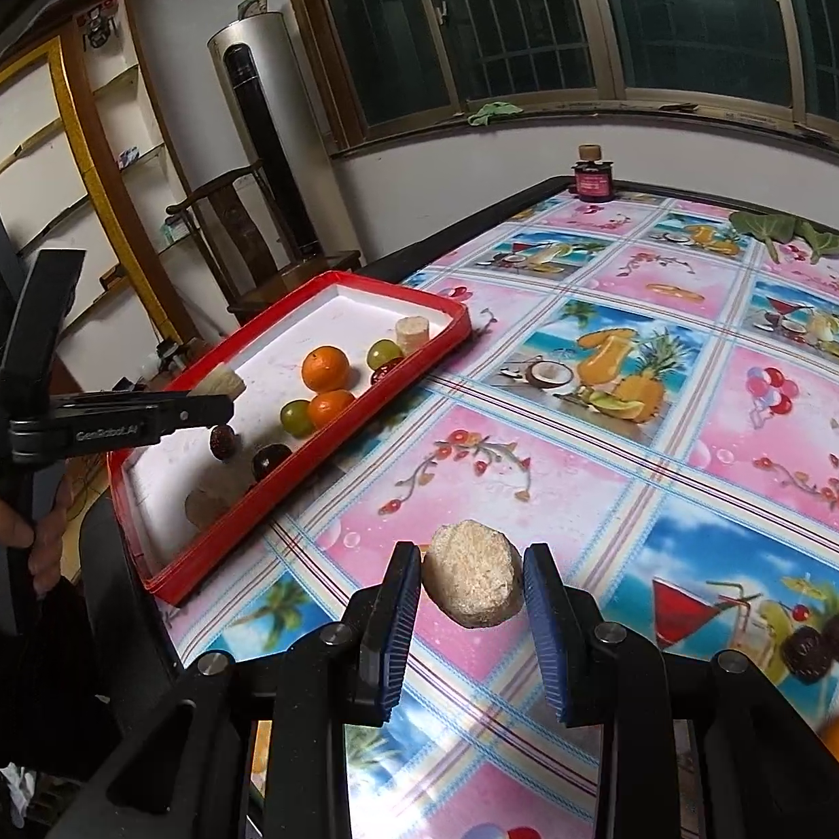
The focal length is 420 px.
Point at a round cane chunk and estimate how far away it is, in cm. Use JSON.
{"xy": [473, 583], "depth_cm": 11.8}
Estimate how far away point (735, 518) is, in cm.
17.6
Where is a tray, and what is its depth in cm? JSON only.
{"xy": [295, 469], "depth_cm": 23.5}
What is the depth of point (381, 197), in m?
1.740
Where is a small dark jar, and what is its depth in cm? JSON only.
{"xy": [592, 174], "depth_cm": 49.9}
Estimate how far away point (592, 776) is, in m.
0.117
